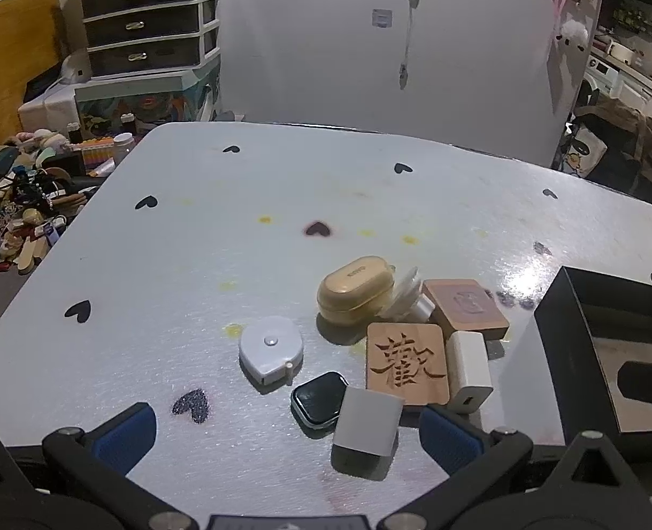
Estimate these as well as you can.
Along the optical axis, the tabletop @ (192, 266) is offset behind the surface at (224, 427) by 5in.
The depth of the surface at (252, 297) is 15in.
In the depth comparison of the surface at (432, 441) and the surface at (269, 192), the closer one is the surface at (432, 441).
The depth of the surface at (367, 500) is 10in.
